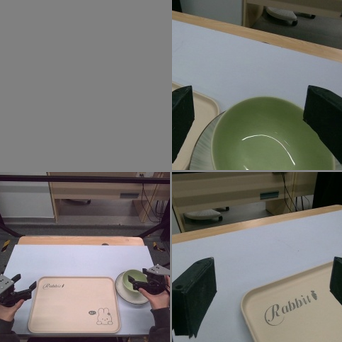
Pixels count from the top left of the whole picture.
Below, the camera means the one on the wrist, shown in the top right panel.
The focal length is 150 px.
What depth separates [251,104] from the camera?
19.5cm

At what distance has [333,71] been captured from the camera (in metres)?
0.358

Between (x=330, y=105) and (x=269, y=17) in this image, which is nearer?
(x=330, y=105)

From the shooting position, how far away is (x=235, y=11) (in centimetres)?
140.6

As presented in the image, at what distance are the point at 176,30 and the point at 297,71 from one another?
36.2 cm

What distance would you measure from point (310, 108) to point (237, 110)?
4.20 inches

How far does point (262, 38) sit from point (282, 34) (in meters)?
1.225

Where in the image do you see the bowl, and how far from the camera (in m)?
[270, 141], 0.214 m

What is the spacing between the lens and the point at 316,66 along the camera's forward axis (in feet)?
1.193

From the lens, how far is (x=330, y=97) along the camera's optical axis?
85mm

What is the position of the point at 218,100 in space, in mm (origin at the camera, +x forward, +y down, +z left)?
(270, 29, 69)

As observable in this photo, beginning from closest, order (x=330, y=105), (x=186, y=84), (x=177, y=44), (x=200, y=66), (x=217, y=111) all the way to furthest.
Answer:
(x=330, y=105) < (x=217, y=111) < (x=186, y=84) < (x=200, y=66) < (x=177, y=44)

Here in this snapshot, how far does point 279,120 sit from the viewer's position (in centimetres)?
21.0

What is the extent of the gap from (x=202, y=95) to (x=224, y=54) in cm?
13.9

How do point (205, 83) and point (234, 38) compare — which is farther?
point (234, 38)

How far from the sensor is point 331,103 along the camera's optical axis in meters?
0.081

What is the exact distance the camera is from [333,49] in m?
0.452

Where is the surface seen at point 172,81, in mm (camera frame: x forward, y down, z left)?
(278, -8, 163)
